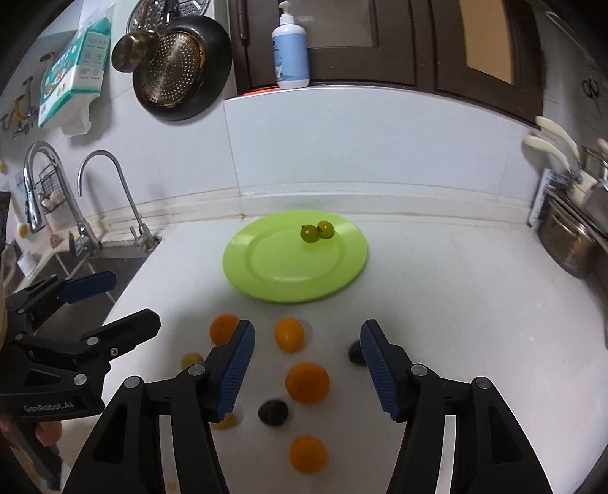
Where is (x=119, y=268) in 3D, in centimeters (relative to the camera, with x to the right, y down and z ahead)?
(-41.8, 1.8, 39.7)

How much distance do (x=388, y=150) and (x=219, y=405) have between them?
43.6cm

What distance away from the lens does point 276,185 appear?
0.441 meters

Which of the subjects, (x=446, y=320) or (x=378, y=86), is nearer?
(x=446, y=320)

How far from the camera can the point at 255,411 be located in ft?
0.611

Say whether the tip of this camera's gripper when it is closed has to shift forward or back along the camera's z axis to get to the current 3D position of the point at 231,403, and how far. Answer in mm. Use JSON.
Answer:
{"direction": "back", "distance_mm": 58}

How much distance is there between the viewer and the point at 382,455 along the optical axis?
144 mm

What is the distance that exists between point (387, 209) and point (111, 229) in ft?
2.451

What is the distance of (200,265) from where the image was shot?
0.361m

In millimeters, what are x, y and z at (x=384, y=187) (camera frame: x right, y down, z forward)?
(149, -142, 421)

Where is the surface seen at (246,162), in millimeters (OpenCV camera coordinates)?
(-117, -188, 412)

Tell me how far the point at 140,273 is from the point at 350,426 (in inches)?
16.42

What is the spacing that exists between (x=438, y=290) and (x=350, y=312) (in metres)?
0.131

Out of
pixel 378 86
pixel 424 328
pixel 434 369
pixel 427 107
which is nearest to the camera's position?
pixel 434 369

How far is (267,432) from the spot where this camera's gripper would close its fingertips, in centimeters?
13.3

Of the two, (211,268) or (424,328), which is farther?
(211,268)

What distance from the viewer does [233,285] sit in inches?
11.64

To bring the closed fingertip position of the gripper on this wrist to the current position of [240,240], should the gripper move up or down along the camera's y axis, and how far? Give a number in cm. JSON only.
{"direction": "up", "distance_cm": 6.9}

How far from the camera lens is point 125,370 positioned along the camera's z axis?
0.682 feet

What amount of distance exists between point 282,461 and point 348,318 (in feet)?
0.571

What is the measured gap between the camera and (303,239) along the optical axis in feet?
1.259

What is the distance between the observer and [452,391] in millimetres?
63

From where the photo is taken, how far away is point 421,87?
329mm

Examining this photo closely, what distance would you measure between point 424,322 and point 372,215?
0.254 meters

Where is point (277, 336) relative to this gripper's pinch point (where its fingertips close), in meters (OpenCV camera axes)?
(-0.032, 0.042, 0.103)

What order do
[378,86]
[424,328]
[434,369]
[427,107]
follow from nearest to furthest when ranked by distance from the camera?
[434,369] → [424,328] → [427,107] → [378,86]

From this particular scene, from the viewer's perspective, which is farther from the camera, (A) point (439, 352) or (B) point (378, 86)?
(B) point (378, 86)
